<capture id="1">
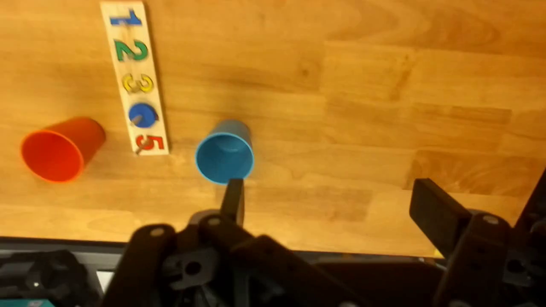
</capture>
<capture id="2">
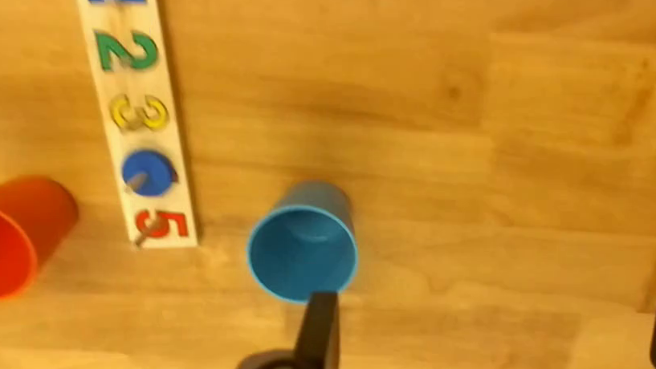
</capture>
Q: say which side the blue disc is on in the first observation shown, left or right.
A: left
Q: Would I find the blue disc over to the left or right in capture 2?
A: left
